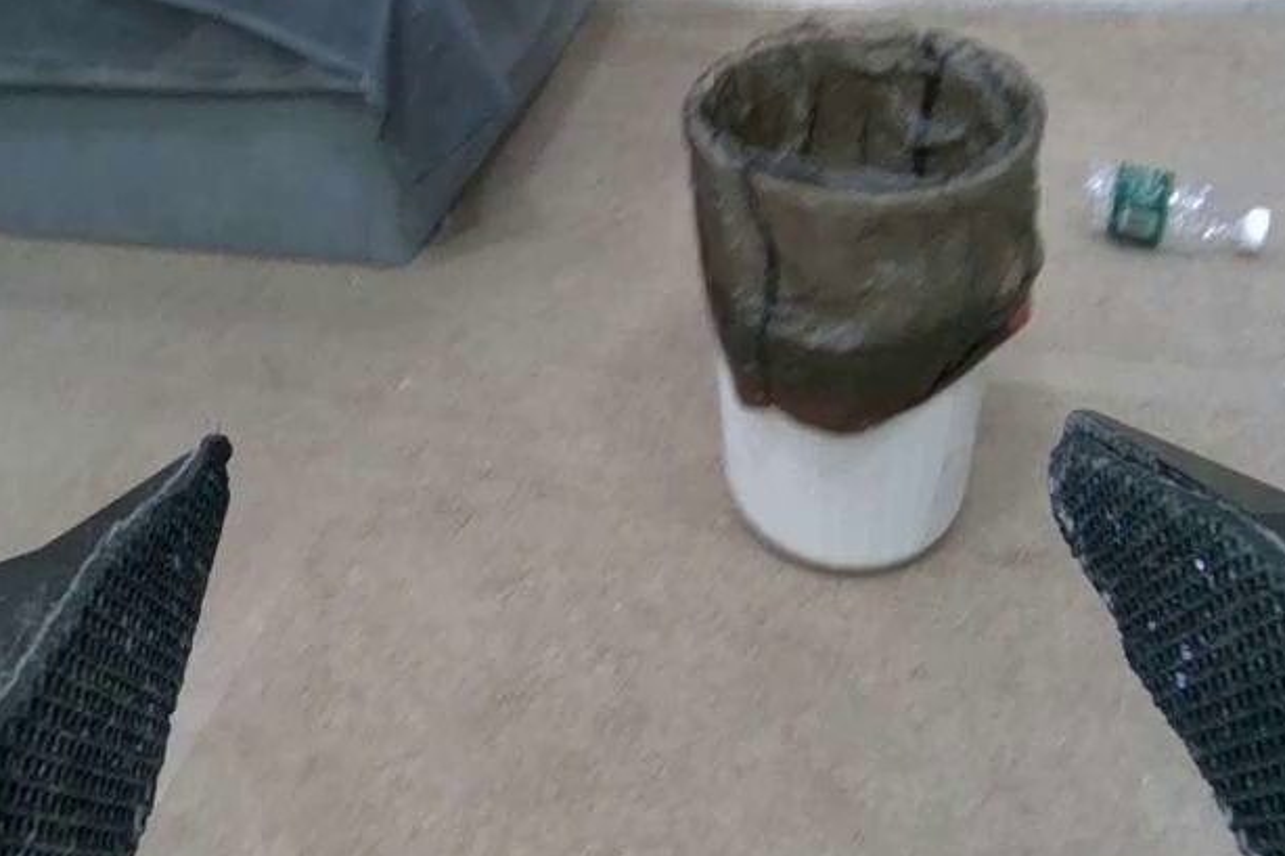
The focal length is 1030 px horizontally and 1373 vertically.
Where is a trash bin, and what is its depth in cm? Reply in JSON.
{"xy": [867, 314], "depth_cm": 69.3}
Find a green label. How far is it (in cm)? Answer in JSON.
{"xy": [1139, 216], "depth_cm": 108.5}
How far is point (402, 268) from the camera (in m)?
1.209
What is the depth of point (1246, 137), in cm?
123.9
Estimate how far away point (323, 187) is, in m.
1.214
